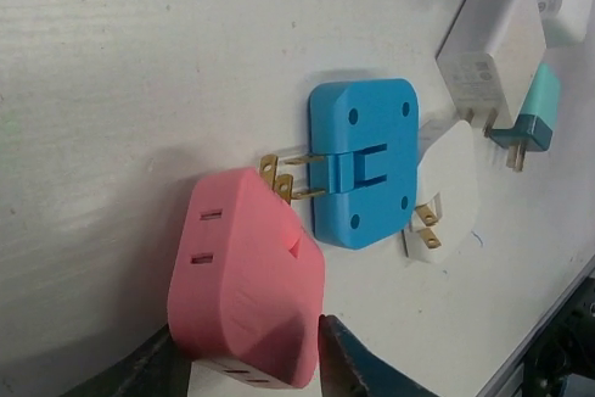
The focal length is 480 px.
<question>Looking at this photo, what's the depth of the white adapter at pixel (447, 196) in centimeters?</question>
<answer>23.5</answer>
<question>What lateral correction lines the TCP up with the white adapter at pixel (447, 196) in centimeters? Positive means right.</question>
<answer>9.0</answer>
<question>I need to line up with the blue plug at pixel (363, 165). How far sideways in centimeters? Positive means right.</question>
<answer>3.9</answer>
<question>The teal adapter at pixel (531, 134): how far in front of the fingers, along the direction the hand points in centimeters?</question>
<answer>15.2</answer>
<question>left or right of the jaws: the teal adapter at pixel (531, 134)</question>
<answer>right</answer>
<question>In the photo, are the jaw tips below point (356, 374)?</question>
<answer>no</answer>
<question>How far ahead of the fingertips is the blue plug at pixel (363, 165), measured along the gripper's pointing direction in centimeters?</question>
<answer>6.3</answer>
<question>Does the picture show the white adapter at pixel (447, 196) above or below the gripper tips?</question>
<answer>above</answer>
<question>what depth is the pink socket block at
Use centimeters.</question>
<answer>12.2</answer>
